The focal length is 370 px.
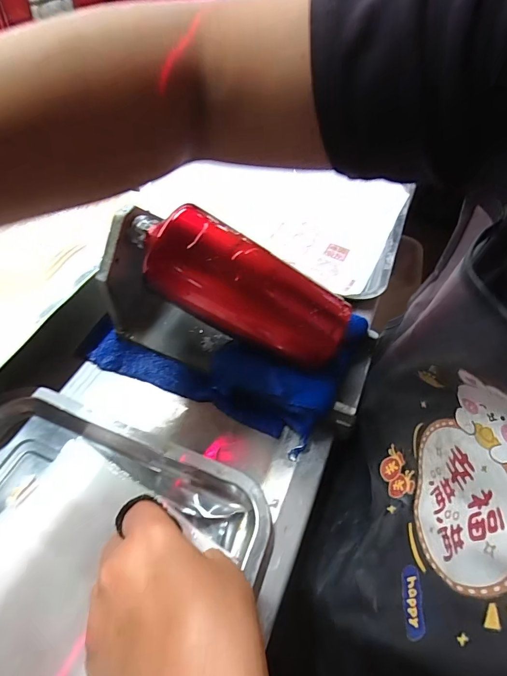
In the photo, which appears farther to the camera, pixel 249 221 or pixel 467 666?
pixel 249 221

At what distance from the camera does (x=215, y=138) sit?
0.225 metres

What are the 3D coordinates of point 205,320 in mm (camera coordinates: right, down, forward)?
(-41, -15, 320)

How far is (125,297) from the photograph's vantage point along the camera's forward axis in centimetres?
38.4

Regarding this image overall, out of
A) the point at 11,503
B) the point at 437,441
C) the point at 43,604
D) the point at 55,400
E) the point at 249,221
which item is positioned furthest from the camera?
the point at 249,221

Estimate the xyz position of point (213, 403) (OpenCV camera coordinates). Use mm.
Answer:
(-38, 62, 351)

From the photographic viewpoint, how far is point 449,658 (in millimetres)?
175

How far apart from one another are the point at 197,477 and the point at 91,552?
9.0 cm

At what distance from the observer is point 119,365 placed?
37.0 centimetres

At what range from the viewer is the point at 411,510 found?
238 millimetres

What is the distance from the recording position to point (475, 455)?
0.193 m

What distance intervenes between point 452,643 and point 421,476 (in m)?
0.086

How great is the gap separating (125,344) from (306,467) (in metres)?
0.217

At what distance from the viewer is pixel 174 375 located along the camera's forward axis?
36.3cm

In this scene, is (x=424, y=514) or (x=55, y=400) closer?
(x=424, y=514)

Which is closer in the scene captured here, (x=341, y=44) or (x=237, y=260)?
(x=341, y=44)

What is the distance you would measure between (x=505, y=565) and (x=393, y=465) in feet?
0.336

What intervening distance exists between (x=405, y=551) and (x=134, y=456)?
0.686 feet

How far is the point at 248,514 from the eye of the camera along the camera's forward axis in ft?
0.935

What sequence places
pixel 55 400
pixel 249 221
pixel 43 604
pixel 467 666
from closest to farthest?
1. pixel 467 666
2. pixel 43 604
3. pixel 55 400
4. pixel 249 221

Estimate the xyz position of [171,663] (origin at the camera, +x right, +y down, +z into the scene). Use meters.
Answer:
(-0.032, 0.129, 0.147)

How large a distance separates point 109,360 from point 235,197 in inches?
9.34

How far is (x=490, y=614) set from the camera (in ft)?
0.557
